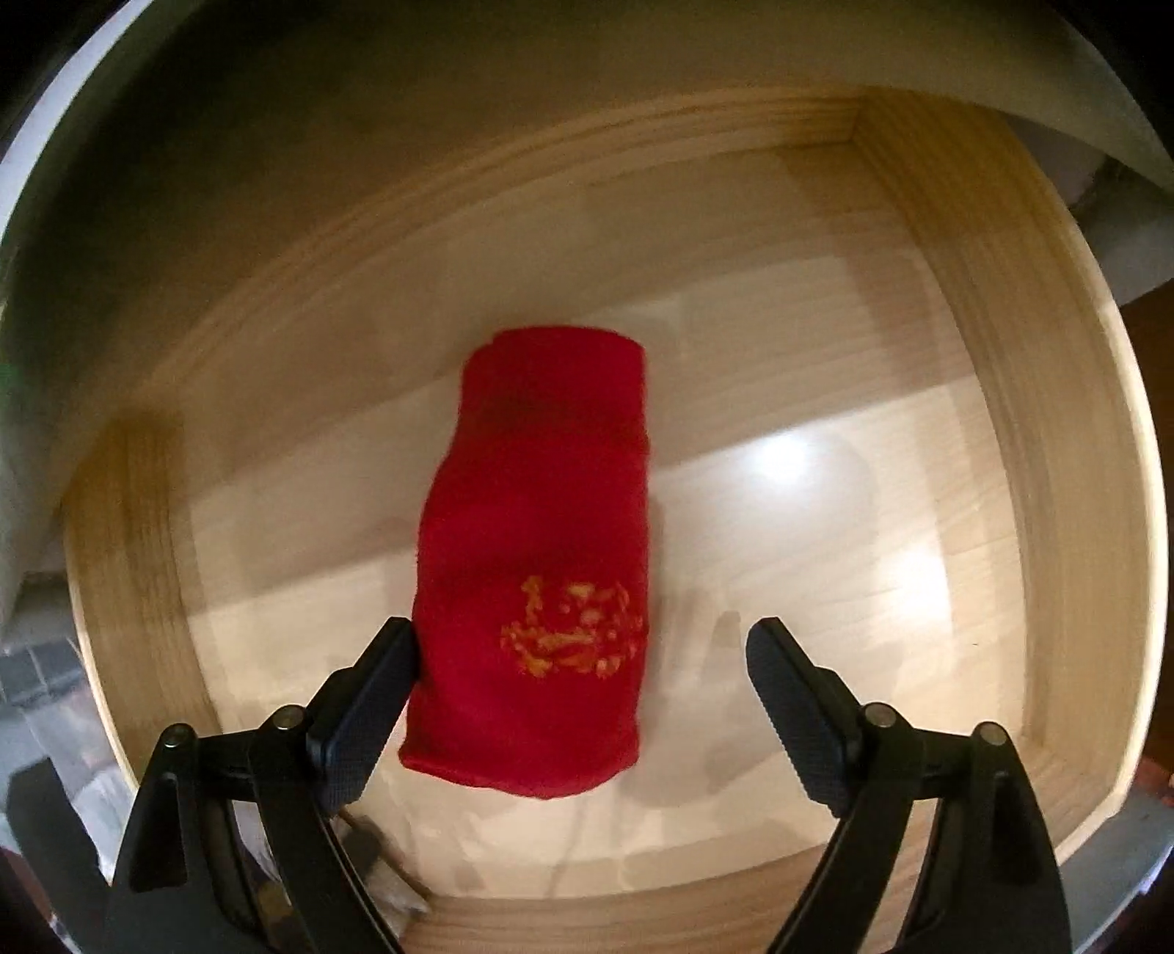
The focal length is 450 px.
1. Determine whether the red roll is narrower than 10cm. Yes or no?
yes
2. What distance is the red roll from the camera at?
10.0cm
